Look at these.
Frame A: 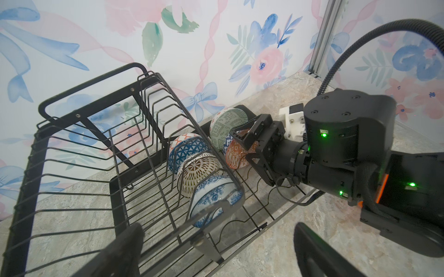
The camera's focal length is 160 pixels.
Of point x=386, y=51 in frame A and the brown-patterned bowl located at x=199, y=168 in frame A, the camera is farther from point x=386, y=51 in frame A.
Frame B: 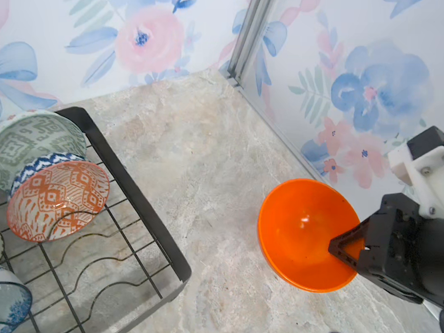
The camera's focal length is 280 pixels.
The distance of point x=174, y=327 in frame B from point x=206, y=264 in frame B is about 9.0 cm.
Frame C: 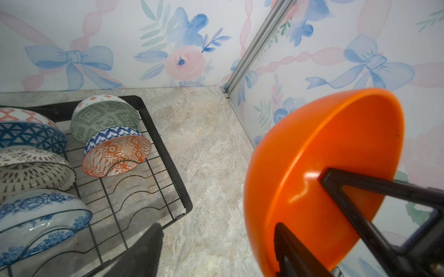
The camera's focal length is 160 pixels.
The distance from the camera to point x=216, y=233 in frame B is 42.7 cm.
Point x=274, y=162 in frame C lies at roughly 7.2 cm from the camera.
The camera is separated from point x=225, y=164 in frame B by 51.3 cm.
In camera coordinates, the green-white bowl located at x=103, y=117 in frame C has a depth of 34.9 cm.
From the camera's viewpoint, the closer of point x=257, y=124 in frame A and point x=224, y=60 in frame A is point x=257, y=124 in frame A.
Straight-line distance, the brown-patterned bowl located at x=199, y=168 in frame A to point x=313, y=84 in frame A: 52.7 cm.
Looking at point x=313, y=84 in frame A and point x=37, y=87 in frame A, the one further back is point x=313, y=84 in frame A.
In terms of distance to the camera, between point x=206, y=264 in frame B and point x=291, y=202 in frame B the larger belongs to point x=206, y=264 in frame B.
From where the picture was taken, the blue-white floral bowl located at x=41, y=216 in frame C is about 18.2 cm away.
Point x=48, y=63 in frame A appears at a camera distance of 30.7 cm.
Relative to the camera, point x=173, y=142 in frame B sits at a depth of 50.7 cm.
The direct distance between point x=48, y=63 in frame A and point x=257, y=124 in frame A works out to 42.1 cm.
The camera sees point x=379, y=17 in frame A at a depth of 43.8 cm.
